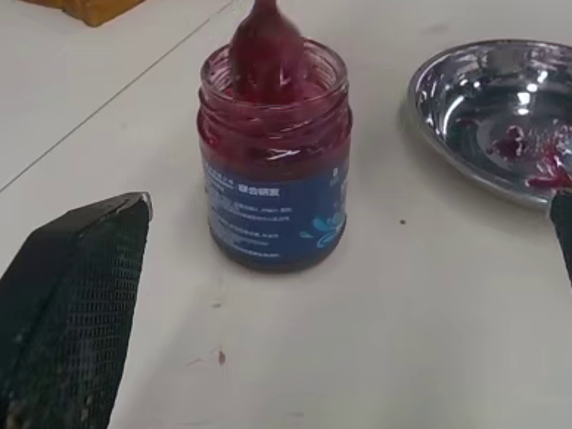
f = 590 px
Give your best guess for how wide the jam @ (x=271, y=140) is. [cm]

approx. 5.2 cm

